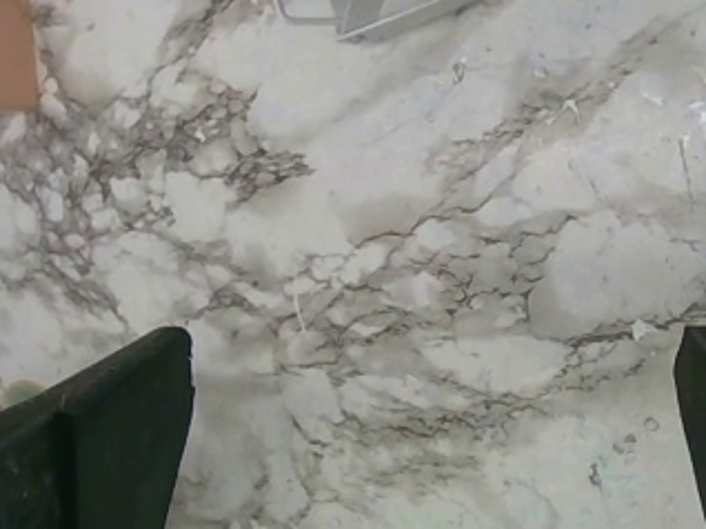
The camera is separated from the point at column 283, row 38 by 446 mm.
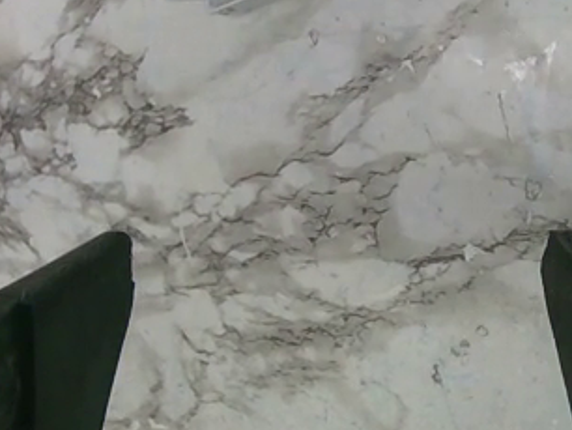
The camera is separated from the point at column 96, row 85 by 495 mm.
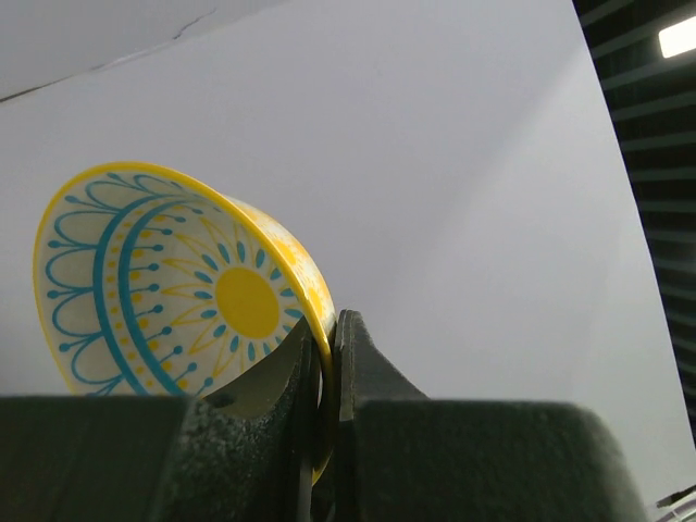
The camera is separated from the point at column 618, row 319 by 689 mm.
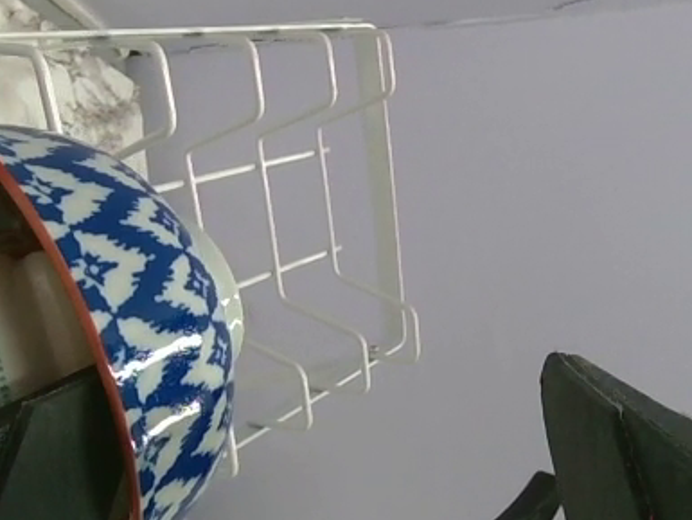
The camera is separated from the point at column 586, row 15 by 668 mm.
